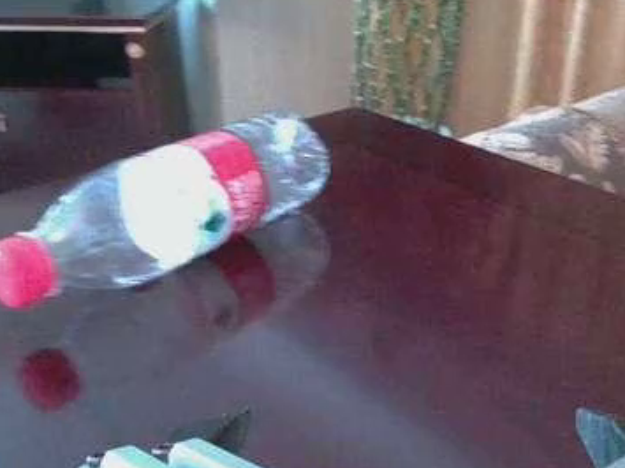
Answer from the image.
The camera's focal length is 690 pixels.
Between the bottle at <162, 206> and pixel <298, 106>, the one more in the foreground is the bottle at <162, 206>.
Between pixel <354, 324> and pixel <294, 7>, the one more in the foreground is pixel <354, 324>.
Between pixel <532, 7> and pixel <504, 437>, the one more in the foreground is pixel <504, 437>.
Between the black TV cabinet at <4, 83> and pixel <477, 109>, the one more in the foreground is the black TV cabinet at <4, 83>.
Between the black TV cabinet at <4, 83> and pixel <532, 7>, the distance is 1.70m.
